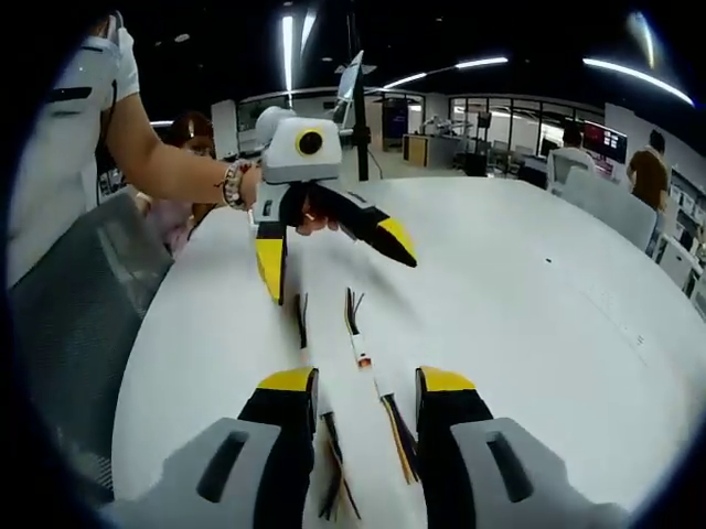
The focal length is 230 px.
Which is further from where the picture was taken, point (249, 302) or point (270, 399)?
point (249, 302)

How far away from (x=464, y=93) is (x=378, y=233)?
24.498ft

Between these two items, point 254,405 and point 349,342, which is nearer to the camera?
point 254,405

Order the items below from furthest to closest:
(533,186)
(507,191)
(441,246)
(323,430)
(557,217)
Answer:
(533,186) → (507,191) → (557,217) → (441,246) → (323,430)

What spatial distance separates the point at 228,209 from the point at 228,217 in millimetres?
73

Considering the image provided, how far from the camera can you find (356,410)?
14.0cm

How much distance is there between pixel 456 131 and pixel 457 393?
19.933ft

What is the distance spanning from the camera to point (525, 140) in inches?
153.24

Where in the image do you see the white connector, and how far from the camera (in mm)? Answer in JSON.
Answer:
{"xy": [363, 359], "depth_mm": 176}

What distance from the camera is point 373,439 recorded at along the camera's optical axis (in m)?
0.121

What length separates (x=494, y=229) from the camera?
1.222ft

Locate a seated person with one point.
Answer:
(190,138)

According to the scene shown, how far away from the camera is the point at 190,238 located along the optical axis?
393mm

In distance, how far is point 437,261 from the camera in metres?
0.290

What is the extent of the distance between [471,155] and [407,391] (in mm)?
5317

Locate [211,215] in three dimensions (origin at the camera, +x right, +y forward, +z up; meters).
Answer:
(-0.388, 0.498, 0.133)

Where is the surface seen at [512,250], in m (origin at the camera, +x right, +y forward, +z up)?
(0.236, 0.310, 0.026)

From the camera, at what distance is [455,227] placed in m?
0.375

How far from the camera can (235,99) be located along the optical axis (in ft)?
15.534
